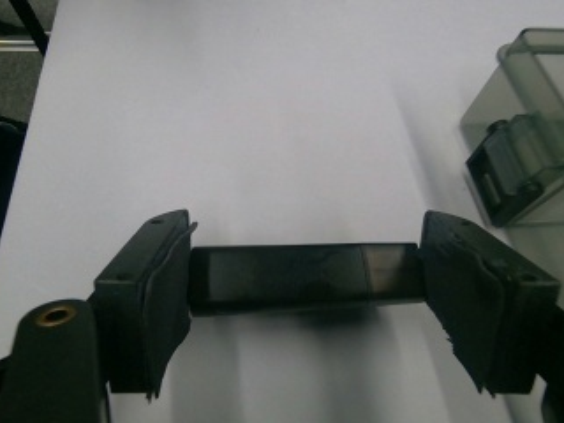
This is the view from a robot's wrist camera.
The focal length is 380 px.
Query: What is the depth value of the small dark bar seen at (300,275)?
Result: 8.6 cm
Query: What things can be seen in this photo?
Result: A dark glossy bar, two black gripper fingers, a see-through container with a dark part beside or inside it, and a white surface.
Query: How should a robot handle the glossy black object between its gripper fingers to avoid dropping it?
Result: Keep a steady, gentle grip on both ends and move it slowly.
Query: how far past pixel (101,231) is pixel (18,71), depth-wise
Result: 97.2 cm
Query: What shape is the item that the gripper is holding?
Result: It is a long, thin rectangle.
